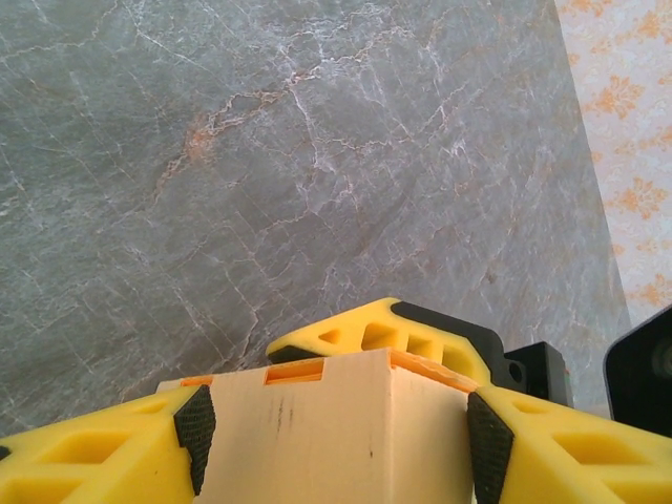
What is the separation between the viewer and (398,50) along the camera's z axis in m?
0.271

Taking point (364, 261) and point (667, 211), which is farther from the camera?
point (667, 211)

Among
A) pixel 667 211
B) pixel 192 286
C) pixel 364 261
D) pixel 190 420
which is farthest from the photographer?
pixel 667 211

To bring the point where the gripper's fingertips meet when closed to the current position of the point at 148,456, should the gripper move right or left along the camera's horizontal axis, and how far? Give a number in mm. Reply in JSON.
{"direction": "left", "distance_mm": 30}

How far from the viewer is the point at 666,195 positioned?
531mm

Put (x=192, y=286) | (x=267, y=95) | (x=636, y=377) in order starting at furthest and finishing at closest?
(x=267, y=95) → (x=192, y=286) → (x=636, y=377)

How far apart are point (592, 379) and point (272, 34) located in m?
0.463

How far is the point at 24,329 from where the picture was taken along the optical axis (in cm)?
12.0

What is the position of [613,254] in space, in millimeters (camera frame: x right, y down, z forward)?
(389, 2, 563)

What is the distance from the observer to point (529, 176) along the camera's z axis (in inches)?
15.53

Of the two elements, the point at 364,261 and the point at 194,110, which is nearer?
the point at 194,110

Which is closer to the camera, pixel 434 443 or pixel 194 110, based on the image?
pixel 434 443

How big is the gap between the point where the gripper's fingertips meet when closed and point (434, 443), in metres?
0.023

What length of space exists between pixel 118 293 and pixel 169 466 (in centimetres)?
8.2

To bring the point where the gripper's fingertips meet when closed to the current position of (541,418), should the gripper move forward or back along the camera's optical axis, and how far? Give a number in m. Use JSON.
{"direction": "back", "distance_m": 0.021}

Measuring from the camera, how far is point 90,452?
0.072 meters

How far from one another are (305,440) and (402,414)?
2.3 centimetres

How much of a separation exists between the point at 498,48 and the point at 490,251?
0.668ft

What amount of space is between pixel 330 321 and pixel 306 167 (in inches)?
4.06

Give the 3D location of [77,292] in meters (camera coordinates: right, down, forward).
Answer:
(-0.081, 0.013, 0.130)

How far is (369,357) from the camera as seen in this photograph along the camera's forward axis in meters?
0.087

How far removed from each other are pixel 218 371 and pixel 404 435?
10.1 centimetres

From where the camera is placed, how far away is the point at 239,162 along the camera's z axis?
0.177m

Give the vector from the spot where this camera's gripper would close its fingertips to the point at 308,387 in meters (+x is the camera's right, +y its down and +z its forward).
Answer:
(-0.006, -0.004, 0.002)

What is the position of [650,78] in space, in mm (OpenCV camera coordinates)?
(403, -220, 516)

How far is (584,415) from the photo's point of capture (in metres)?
0.074

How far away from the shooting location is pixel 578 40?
55.9 cm
